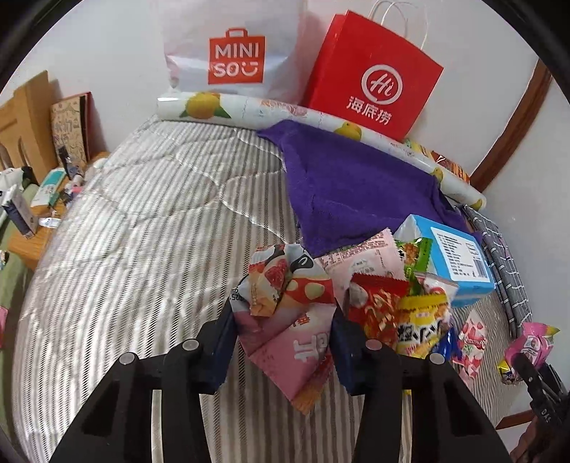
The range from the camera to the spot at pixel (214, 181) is 0.238 metres.
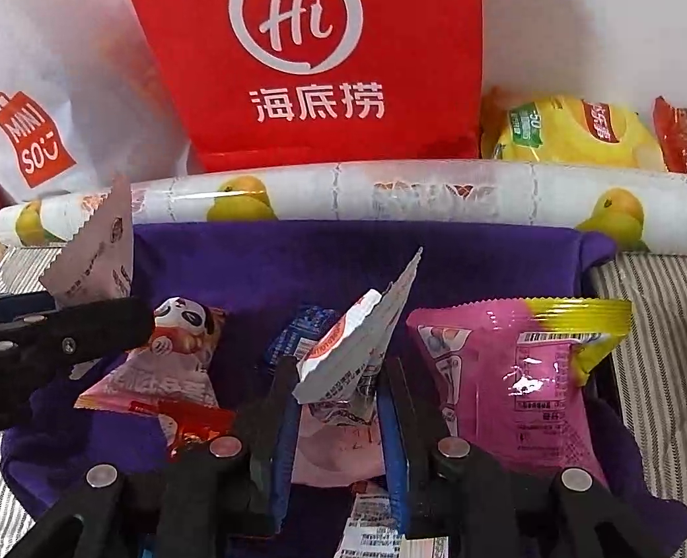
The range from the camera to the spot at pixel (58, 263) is 0.105 metres.
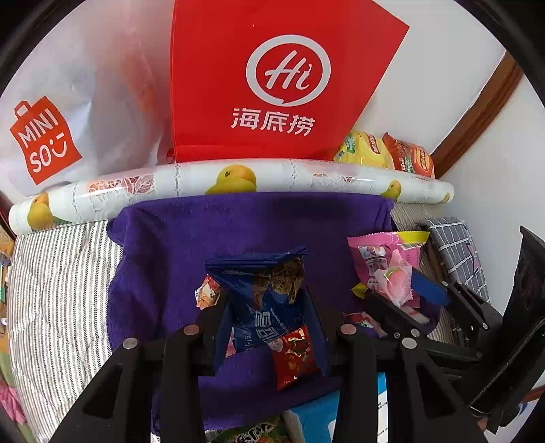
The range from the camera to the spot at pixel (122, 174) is 0.166 metres.
